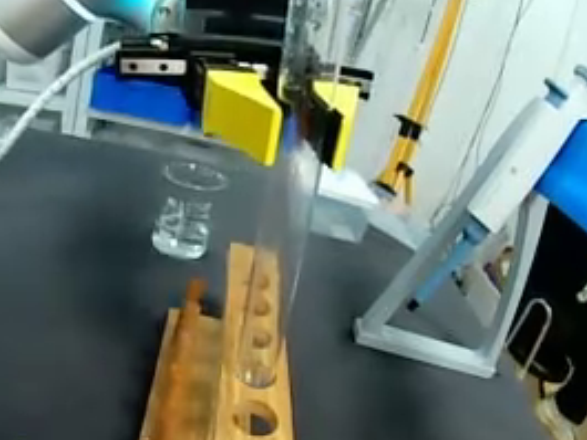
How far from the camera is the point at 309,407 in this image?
1.080ft

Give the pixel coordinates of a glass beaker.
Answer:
(191, 206)

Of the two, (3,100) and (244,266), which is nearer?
(244,266)

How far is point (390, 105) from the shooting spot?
8.008 feet

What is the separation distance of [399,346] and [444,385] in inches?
2.32

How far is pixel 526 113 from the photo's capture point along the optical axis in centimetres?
31.2

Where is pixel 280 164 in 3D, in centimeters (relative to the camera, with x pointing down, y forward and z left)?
(-2.0, 16.6, 0.4)

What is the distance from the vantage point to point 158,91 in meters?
1.74

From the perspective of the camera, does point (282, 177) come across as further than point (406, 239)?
No

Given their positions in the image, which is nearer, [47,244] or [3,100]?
[47,244]

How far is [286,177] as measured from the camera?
16.8 centimetres

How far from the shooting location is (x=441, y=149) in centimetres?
256.4

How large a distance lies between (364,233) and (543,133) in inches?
16.62

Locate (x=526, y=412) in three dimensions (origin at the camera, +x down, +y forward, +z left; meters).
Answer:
(0.183, 0.415, -0.252)

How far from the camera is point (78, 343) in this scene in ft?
1.00

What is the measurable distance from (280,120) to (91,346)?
0.24 meters

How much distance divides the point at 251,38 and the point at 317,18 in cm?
10.2

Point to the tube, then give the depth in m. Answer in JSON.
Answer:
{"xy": [297, 220], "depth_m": 0.176}

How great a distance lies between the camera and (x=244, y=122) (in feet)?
0.52
